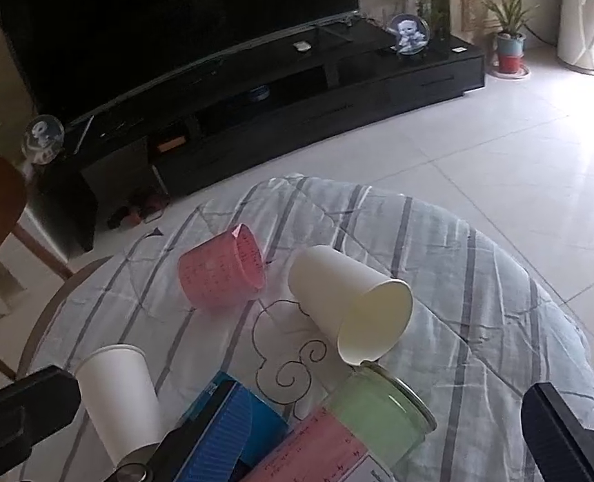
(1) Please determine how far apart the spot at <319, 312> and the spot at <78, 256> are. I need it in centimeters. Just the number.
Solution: 175.9
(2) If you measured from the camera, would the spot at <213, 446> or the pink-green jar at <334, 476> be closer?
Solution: spot at <213, 446>
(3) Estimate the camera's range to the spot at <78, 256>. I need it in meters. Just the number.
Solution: 1.750
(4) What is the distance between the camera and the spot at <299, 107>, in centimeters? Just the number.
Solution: 164.5
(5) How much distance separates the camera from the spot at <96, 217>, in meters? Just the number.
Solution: 1.900
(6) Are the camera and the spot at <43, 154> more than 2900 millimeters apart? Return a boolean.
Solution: False
